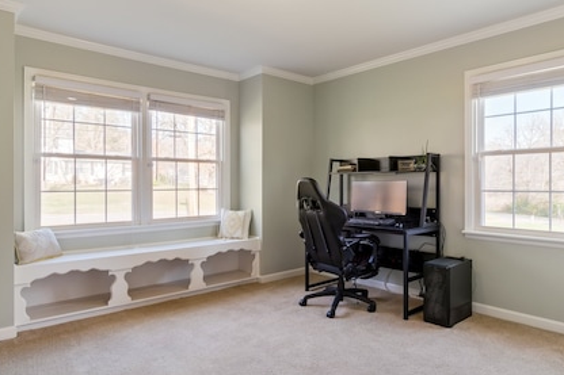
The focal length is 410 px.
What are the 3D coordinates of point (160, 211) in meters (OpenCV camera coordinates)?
(-1.27, 0.25, 4.44)

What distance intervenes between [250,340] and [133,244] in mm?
1814

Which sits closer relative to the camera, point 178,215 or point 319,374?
point 319,374

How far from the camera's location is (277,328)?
3263mm

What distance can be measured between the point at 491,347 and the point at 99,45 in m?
4.17

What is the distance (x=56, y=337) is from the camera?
10.4 ft

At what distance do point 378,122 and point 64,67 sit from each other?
10.0ft

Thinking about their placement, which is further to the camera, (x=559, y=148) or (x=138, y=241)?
(x=138, y=241)

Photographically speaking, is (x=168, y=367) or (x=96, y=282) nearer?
(x=168, y=367)

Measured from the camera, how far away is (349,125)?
467 centimetres

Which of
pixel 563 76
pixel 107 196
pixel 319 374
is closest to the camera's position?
pixel 319 374

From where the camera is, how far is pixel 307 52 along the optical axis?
409cm

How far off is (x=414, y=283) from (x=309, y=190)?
1457 millimetres

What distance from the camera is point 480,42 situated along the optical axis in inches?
135

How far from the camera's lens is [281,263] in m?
4.86

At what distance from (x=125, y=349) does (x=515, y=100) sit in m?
3.53

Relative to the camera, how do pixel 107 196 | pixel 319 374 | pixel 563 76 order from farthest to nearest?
pixel 107 196 > pixel 563 76 > pixel 319 374

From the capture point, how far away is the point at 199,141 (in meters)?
4.72

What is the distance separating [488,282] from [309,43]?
2666 mm

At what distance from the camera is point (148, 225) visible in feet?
14.2

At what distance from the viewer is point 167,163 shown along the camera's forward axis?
14.7 ft

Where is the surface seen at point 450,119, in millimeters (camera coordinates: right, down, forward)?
(1550, -623, 3676)

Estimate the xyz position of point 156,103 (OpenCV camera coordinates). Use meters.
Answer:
(-1.30, -0.88, 4.37)
